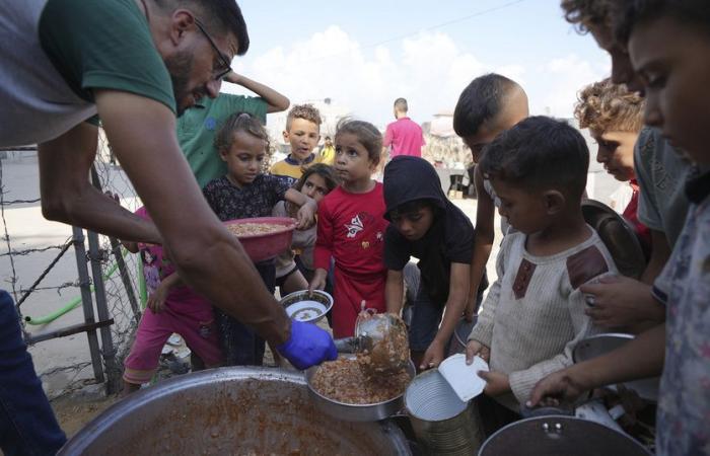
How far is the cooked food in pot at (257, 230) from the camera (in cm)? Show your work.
Opposite edges: (228, 230), (288, 227)
True size ≈ 31.0 cm
Size in pixels = √((288 − 228)² + (230 − 227)²) = 60 px
Focal length ≈ 470 px
Depth = focal length × true size ÷ size in pixels = 470 × 31.0 ÷ 60 = 242.8 cm
